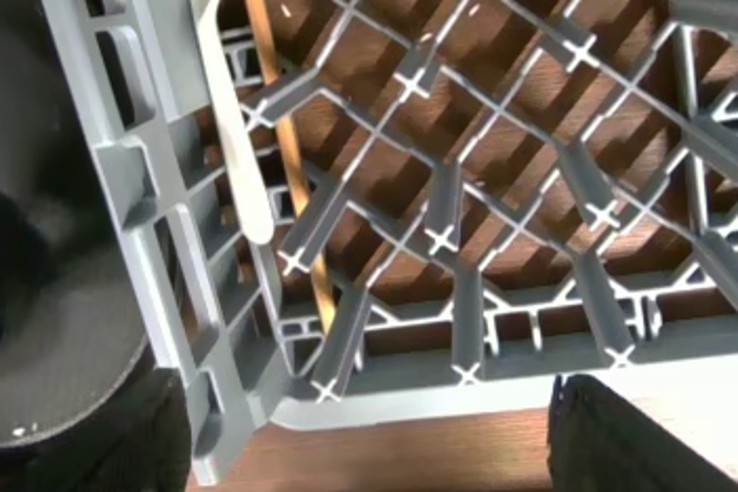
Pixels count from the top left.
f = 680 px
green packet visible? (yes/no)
No
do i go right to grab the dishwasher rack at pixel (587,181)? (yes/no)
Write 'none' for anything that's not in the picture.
Yes
